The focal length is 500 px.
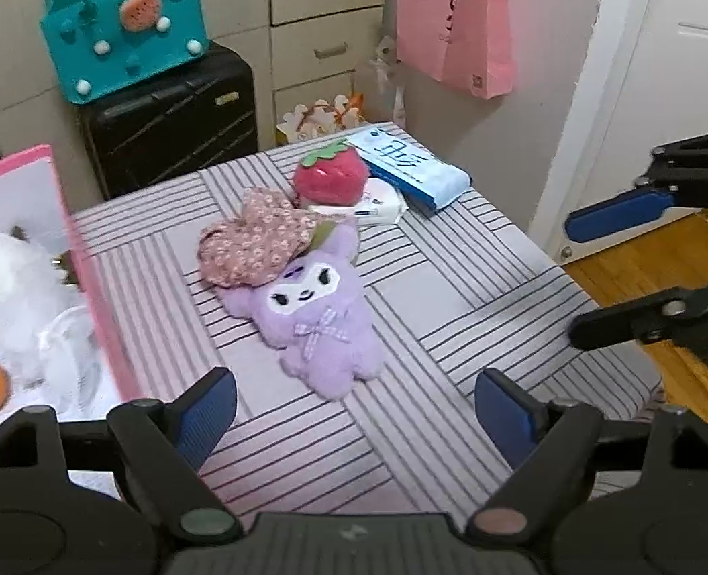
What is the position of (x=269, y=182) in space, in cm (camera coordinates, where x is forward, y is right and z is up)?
(44.5, -7.7, 9.6)

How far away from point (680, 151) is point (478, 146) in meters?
0.939

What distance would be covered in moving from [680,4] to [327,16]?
0.835 meters

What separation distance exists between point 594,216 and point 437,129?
1053 mm

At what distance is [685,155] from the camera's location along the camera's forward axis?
0.676 feet

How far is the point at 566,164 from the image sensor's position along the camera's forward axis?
95.0 centimetres

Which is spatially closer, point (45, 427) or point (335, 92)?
point (45, 427)

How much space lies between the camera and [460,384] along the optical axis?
319 millimetres

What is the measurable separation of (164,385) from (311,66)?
3.592ft

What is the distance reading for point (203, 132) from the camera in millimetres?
898

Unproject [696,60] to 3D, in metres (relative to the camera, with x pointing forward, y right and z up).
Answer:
(0.876, 0.805, 0.517)

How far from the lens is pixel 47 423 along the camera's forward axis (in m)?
0.081

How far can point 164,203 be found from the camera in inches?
16.43

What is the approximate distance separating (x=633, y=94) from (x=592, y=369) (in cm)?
82.7

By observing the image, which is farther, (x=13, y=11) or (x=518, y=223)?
(x=518, y=223)

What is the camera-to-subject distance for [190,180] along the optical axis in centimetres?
44.0

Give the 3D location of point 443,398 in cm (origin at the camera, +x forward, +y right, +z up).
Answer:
(31.1, 5.7, -7.1)

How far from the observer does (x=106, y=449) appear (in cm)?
8.4

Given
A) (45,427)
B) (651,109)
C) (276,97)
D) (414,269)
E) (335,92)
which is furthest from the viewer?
(335,92)

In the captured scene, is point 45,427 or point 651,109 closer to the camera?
point 45,427

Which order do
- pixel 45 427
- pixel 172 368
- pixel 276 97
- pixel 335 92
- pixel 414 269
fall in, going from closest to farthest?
1. pixel 45 427
2. pixel 172 368
3. pixel 414 269
4. pixel 276 97
5. pixel 335 92

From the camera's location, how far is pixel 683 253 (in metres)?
1.366

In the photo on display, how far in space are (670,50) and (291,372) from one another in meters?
1.029
